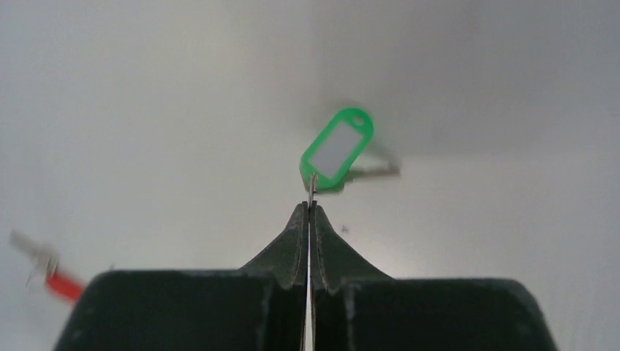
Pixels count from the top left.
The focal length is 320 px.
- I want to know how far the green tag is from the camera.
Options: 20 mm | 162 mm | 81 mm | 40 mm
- 162 mm
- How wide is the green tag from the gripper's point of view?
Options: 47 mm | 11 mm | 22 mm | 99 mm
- 22 mm
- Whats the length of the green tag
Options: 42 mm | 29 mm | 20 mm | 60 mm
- 42 mm
